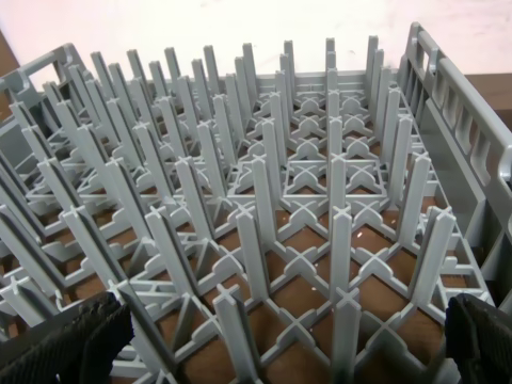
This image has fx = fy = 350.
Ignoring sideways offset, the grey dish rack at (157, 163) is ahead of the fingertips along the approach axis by 218 mm.
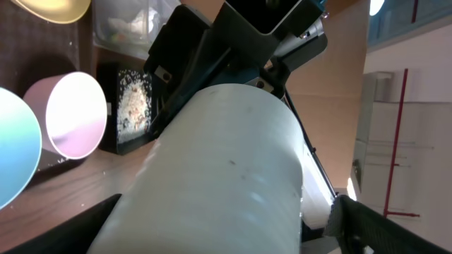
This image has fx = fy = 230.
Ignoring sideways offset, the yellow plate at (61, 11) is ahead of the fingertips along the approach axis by 288 mm.
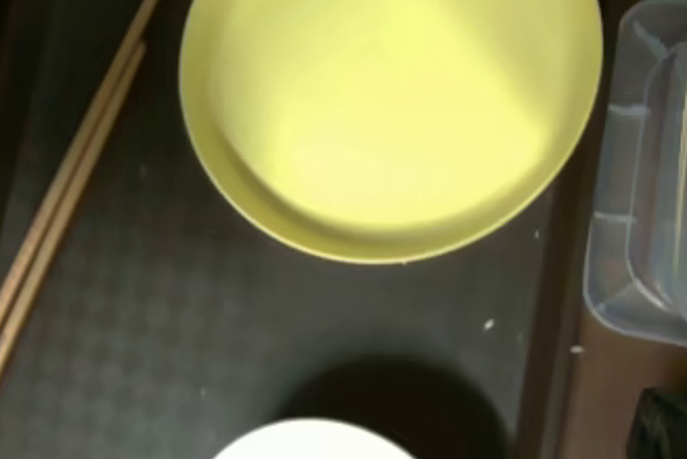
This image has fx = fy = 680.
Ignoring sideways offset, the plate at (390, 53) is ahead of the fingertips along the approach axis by 244 mm.
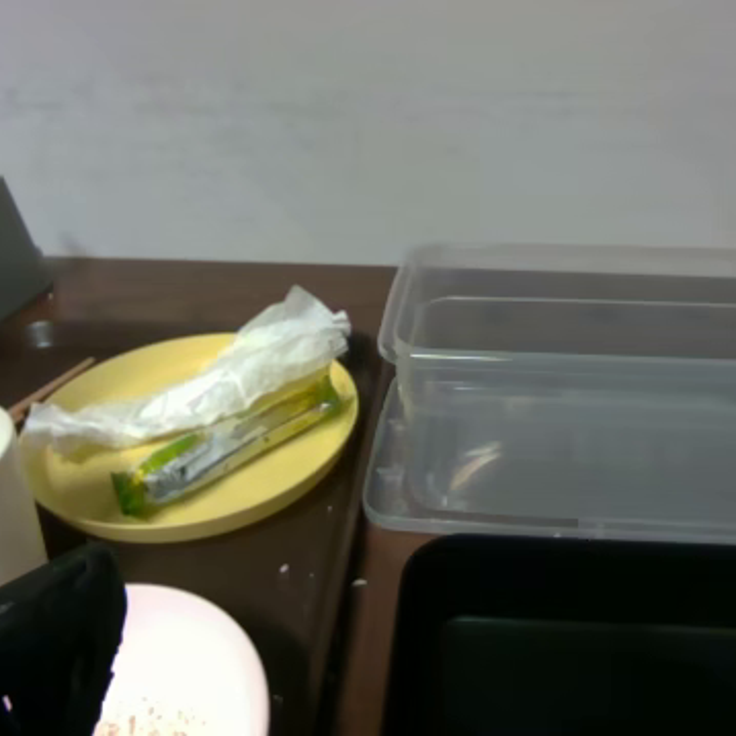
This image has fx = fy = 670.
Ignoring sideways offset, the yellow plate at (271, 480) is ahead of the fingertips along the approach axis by 227 mm.
